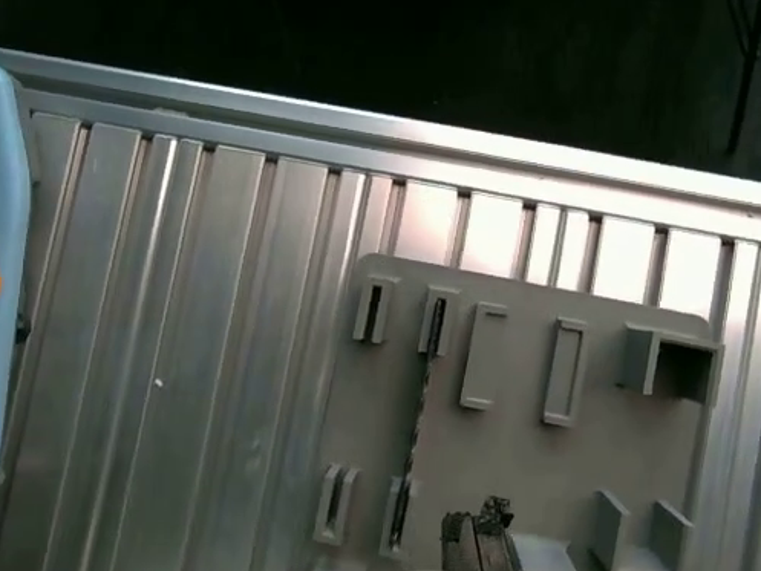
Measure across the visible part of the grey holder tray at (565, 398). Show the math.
Real span ≈ 21.6 cm
Opposite edges: (326, 413), (688, 479)
Span in pixels = sqrt((688 - 326)^2 + (479 - 413)^2) = 368 px
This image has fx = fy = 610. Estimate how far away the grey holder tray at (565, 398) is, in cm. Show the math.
Depth = focal length * real span / span in pixels = 610 * 21.6 / 368 = 35.8 cm
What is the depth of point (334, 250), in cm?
36.2
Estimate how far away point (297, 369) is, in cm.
35.8
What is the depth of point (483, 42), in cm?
118.9
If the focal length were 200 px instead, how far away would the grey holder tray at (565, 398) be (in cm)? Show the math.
Depth = focal length * real span / span in pixels = 200 * 21.6 / 368 = 11.7 cm
